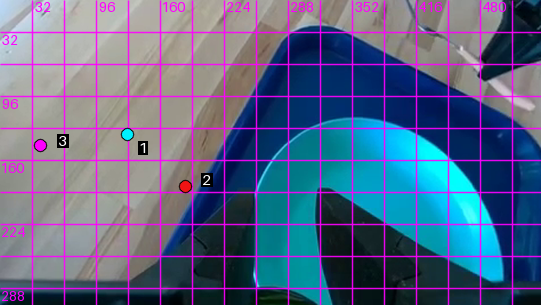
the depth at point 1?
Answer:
14.8 in
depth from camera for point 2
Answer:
14.6 in
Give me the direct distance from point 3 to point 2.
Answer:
5.8 in
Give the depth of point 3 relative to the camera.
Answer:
13.8 in
